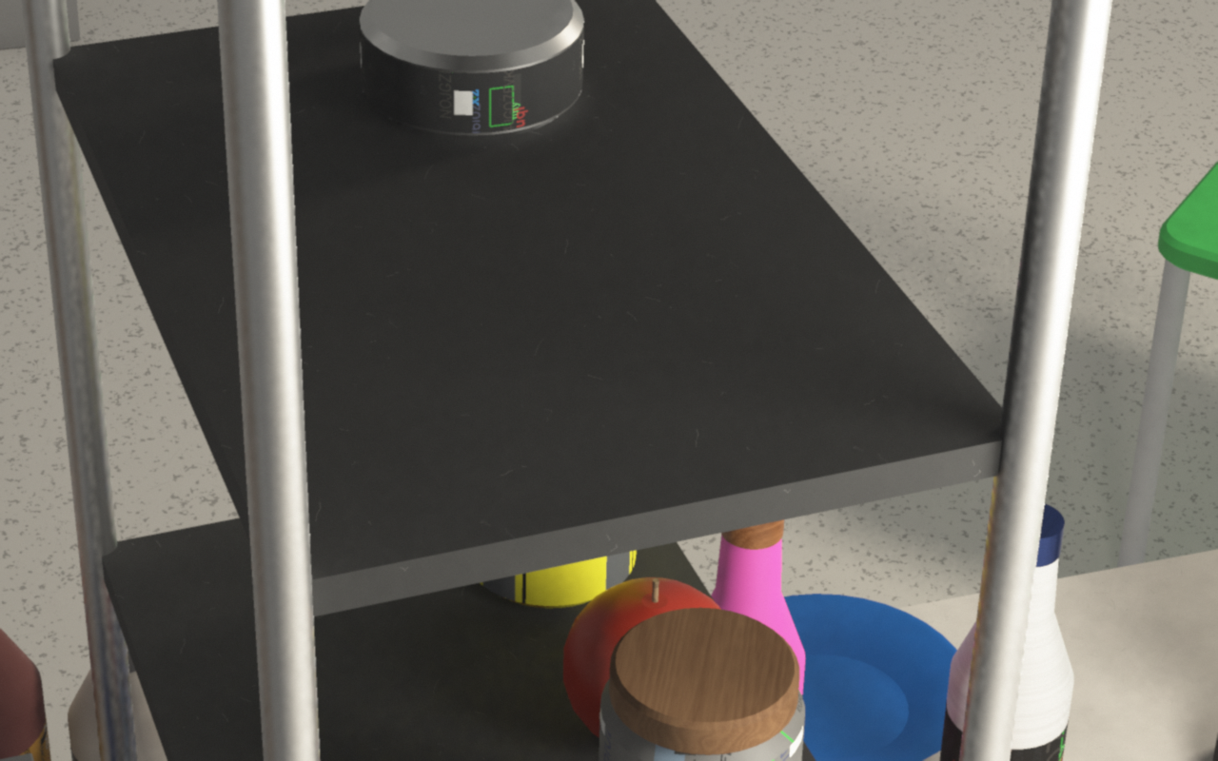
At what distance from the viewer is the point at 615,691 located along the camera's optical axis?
0.982 m

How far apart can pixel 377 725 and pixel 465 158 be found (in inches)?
9.83

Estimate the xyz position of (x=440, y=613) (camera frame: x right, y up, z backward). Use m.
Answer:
(-0.073, -0.100, -1.200)

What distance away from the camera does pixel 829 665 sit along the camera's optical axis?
157.4cm

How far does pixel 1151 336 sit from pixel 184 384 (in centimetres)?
277.0

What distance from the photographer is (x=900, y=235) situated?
12.343ft

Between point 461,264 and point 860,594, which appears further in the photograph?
point 860,594

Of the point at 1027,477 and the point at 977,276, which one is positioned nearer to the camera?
the point at 1027,477

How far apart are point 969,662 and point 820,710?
20.8 cm

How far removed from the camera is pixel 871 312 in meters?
0.951

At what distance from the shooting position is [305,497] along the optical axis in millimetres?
798

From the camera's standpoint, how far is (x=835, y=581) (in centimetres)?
312.6

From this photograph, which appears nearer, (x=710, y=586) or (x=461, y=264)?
(x=461, y=264)

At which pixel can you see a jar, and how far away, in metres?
(702, 692), 0.976 metres

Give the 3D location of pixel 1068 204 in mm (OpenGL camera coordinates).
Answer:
(137, 53, -834)

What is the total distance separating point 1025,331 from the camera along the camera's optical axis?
86.2 cm

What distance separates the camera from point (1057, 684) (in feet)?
4.404

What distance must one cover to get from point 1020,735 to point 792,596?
0.894 feet
